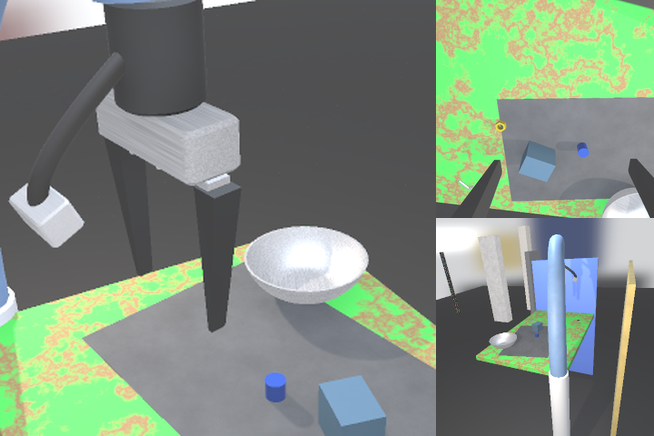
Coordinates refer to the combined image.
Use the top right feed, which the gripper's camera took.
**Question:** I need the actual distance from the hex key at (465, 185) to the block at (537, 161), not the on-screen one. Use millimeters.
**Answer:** 220mm.

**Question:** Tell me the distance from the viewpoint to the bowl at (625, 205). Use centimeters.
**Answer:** 46.9cm.

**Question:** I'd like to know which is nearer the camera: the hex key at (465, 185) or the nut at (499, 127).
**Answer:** The nut.

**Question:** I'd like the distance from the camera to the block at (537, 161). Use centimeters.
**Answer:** 35.6cm.

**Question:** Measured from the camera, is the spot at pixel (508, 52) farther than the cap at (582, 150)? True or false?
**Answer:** False.

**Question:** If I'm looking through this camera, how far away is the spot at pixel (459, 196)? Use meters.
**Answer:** 0.474m.

